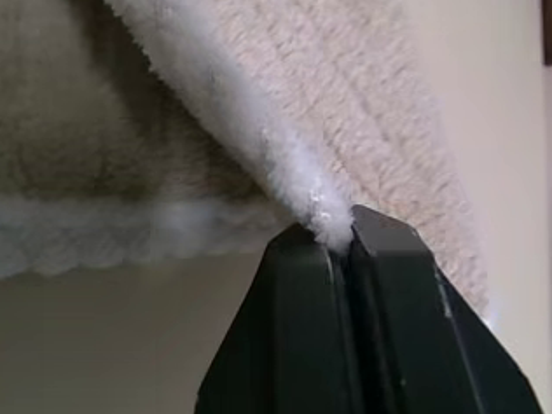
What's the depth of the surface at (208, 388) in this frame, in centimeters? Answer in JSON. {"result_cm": 6}
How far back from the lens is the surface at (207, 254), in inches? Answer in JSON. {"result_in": 4}
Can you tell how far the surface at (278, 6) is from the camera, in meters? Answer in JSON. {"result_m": 0.12}
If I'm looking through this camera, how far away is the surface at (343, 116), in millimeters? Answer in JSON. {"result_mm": 128}
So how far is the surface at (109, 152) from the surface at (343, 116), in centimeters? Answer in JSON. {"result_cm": 5}
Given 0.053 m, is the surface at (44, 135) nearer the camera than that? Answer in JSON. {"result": false}
